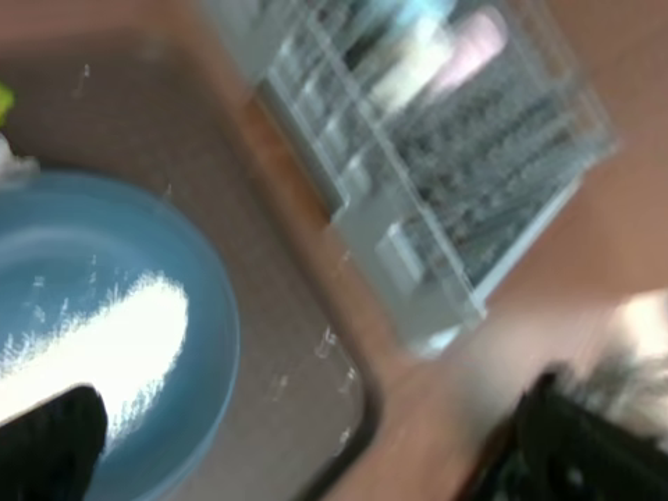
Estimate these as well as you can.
The distance separating the surface at (x=6, y=323) and the surface at (x=209, y=440) is roughly 154 mm.
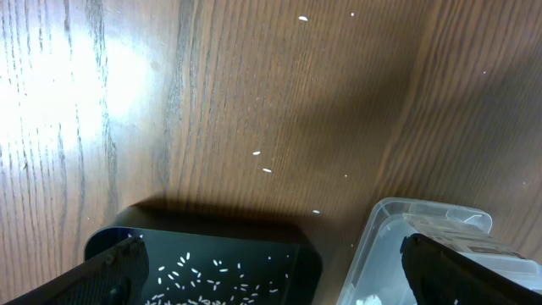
The distance separating the surface at (x=89, y=36) and the surface at (x=394, y=259) is roughly 334 mm.
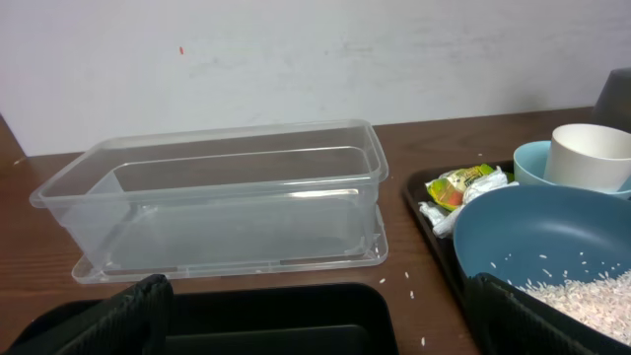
The distance separating the surface at (x=249, y=303) and the surface at (x=480, y=113) is roughly 566 mm.
